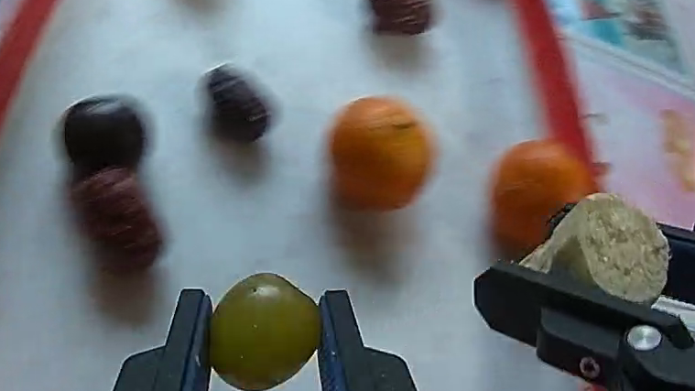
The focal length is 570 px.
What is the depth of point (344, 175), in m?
0.17
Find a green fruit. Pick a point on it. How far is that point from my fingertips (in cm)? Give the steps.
Where the fingertips would meet: at (263, 306), depth: about 13.1 cm
Green fruit: at (267, 324), depth: about 10.8 cm
Forward = object depth - fingertip depth = 10.8 - 13.1 = -2.3 cm
Right of the fingertips: about 0.1 cm
Down from the fingertips: about -0.2 cm
Straight-line distance = sqrt(forward^2 + right^2 + down^2) = sqrt((-2.3)^2 + 0.1^2 + (-0.2)^2) = 2.3 cm
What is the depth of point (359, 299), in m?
0.17
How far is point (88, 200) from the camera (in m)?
0.15
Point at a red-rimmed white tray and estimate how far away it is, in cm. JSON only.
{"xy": [3, 328], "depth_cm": 14.1}
